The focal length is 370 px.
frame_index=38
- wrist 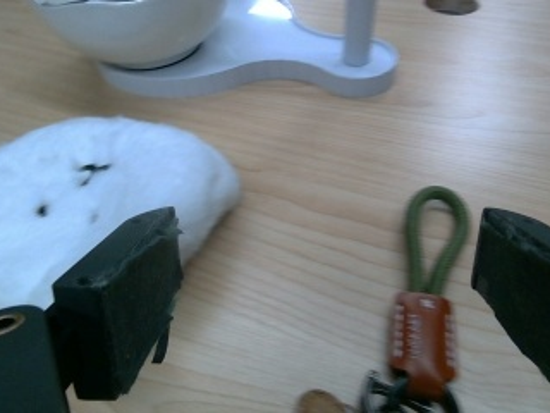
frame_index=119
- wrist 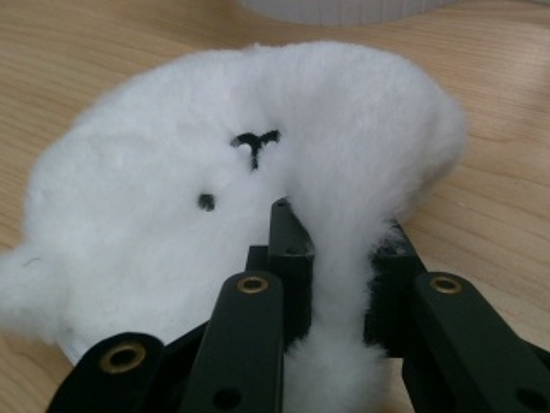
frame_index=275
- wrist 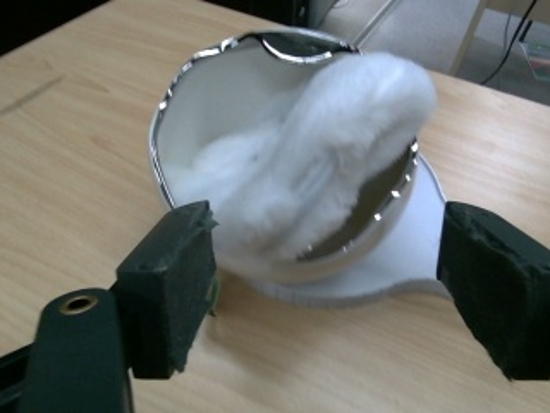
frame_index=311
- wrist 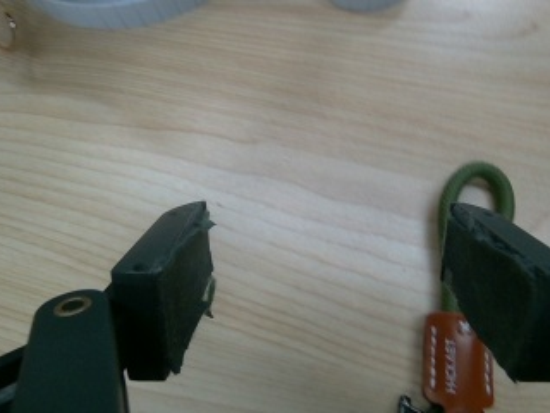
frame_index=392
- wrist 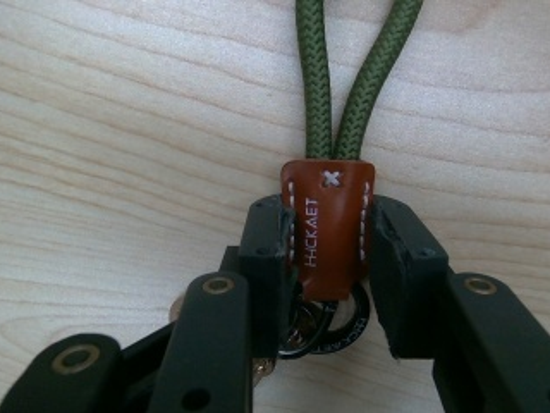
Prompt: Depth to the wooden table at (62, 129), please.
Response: 11.0 centimeters

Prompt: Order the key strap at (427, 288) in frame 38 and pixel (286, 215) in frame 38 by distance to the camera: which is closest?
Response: the key strap at (427, 288) in frame 38

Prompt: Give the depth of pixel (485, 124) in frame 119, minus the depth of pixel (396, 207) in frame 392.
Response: 5.4 centimeters

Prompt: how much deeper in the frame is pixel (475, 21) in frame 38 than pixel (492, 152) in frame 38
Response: 10.0 centimeters

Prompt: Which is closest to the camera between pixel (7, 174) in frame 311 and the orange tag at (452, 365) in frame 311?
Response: the orange tag at (452, 365) in frame 311

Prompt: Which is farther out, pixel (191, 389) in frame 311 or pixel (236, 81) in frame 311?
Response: pixel (236, 81) in frame 311

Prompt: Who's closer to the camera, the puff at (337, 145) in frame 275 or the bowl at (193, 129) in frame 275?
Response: the puff

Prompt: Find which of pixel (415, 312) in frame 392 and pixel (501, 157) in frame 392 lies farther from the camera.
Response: pixel (501, 157) in frame 392

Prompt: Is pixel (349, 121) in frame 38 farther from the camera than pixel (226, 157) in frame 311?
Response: yes

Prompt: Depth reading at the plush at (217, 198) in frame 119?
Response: 11.0 centimeters

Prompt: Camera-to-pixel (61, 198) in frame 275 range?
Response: 27.2 centimeters

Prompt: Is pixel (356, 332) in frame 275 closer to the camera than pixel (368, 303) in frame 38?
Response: no

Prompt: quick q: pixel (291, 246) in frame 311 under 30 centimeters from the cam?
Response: yes

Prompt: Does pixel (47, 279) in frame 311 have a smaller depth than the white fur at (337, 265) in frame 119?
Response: no

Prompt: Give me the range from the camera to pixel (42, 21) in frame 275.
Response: 105.3 centimeters

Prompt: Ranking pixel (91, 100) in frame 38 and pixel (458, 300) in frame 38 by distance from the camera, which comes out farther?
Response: pixel (91, 100) in frame 38

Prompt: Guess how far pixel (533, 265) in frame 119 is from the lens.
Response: 10.7 centimeters

